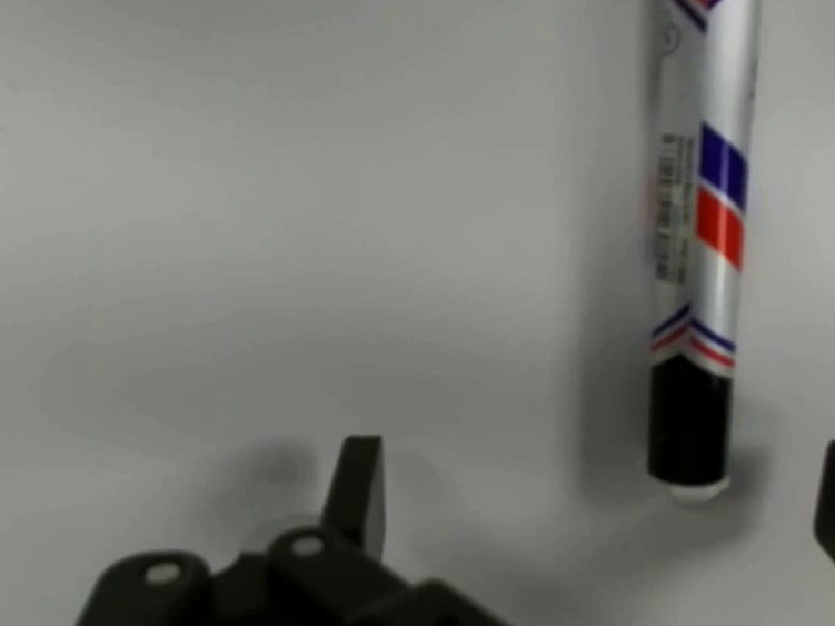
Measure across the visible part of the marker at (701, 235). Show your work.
Physical size ≈ 1.5 cm
Edge pixels: (655, 234), (743, 236)
Size in the image = √((743 - 655)² + (236 - 234)²) = 88 px
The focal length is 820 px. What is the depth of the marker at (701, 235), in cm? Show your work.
Depth = focal length · physical size / size in the image = 820 · 1.5 / 88 = 14.0 cm
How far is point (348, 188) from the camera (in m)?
0.153
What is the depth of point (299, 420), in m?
0.170
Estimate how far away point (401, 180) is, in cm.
15.2
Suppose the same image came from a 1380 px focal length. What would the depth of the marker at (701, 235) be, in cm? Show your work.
Depth = focal length · physical size / size in the image = 1380 · 1.5 / 88 = 23.5 cm
